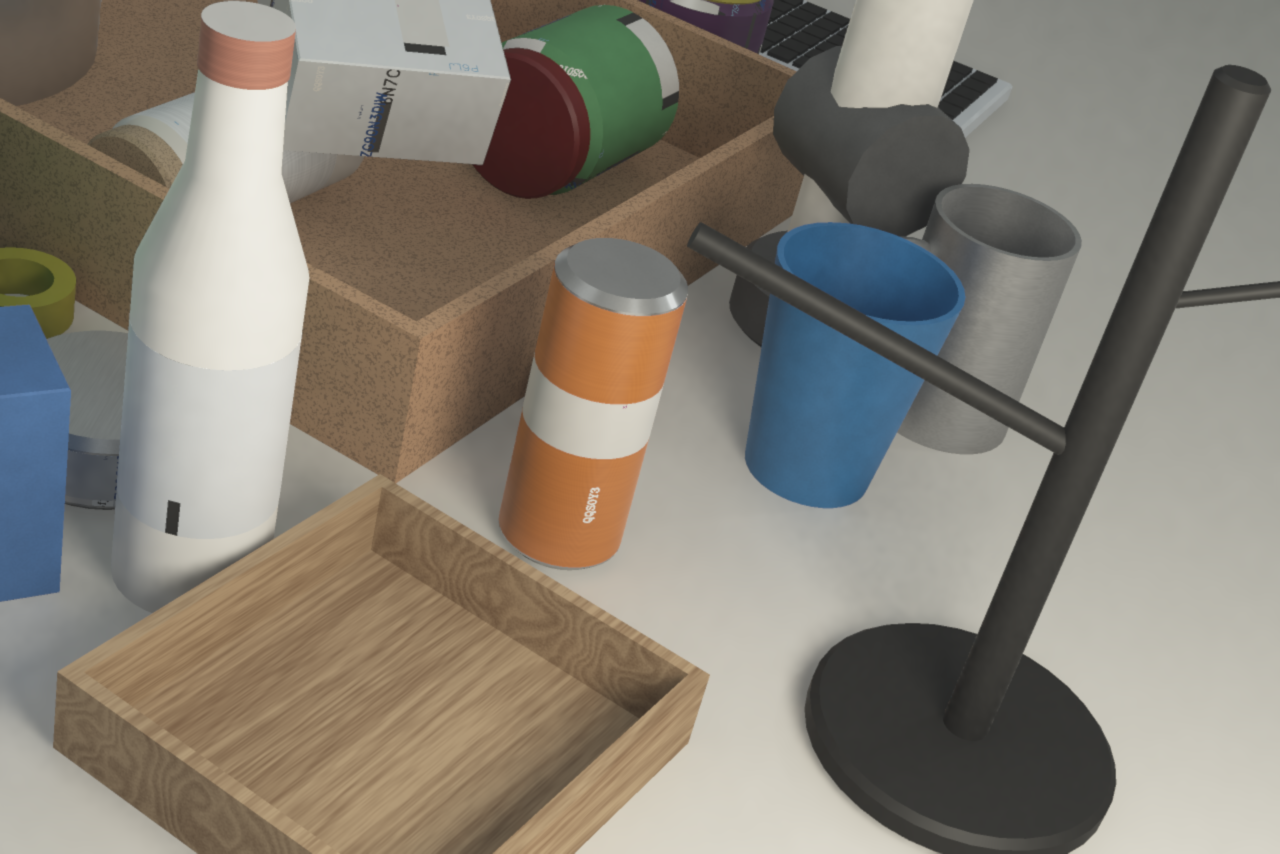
measured distance the can located at (591, 401) to the cup located at (832, 378) (millimeters): 131
range to the spot at (669, 37) (millimeters): 1103
greater camera distance (the bottle located at (213, 326), the cup located at (832, 378)): cup
est. distance the bottle located at (213, 326) to the spot at (845, 12) (millimeters): 856
the can located at (591, 401) depth estimate (millimeters): 728
distance camera to the spot at (289, 462) (millimeters): 800
